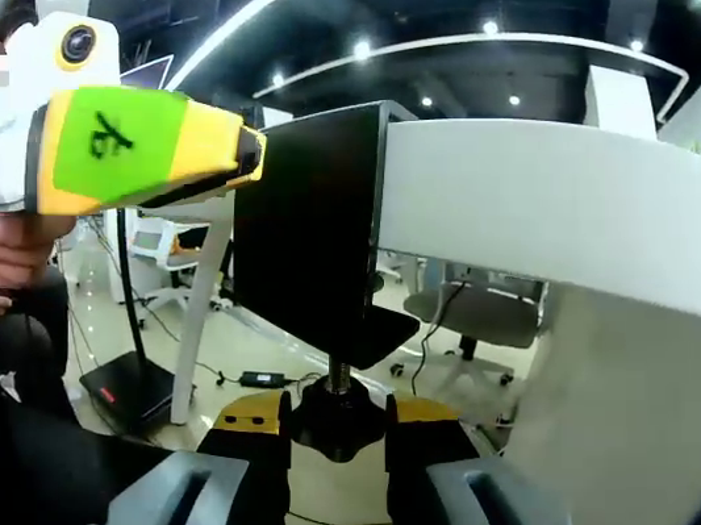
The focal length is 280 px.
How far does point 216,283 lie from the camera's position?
5.730 ft

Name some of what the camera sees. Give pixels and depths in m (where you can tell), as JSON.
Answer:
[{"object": "white desk", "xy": [543, 194]}, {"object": "office chair", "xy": [489, 317]}, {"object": "black C-shaped fixture", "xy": [305, 258]}, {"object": "black knob", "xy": [336, 430], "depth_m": 0.087}]

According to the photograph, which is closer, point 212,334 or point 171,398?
point 171,398

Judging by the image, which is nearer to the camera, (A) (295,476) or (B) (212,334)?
(A) (295,476)

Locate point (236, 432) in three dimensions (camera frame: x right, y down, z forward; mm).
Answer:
(-36, 54, 71)

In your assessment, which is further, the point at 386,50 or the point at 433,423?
the point at 386,50

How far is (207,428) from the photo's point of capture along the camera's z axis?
725 millimetres

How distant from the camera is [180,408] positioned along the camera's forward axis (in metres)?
0.687

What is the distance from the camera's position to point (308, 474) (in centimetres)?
62.4

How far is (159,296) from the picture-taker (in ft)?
4.767

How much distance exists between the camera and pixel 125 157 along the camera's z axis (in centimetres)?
4.0

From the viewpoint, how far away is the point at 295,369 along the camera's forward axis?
3.889 feet

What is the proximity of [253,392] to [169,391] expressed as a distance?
1.112 feet

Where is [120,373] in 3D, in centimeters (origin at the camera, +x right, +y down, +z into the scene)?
(-89.9, 44.1, 74.7)

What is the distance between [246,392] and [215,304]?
947 mm

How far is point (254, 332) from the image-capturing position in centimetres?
149.1

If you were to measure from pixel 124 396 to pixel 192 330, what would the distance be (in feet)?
1.481

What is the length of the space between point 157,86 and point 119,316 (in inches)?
59.34
